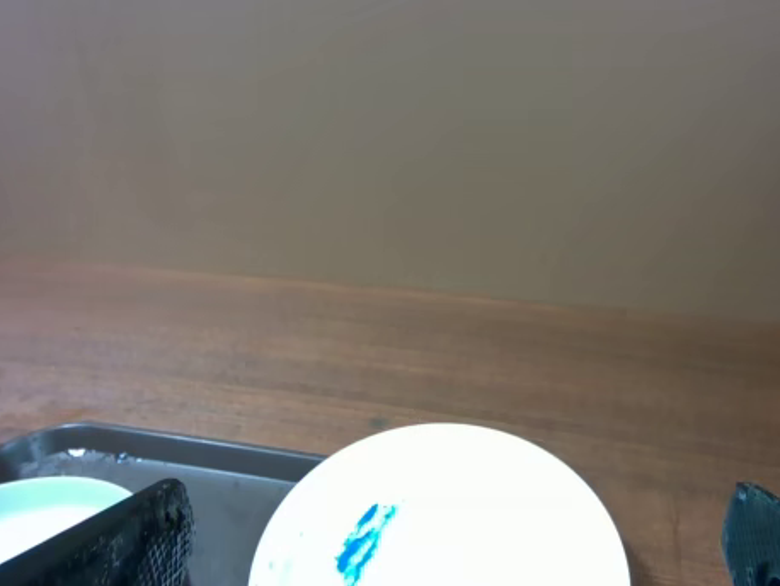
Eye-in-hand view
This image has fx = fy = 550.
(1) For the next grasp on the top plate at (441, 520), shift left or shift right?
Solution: left
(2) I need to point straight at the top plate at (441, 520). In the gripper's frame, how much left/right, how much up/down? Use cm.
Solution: left: 1.0, down: 17.2
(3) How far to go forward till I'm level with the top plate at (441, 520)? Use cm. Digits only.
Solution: 16.4
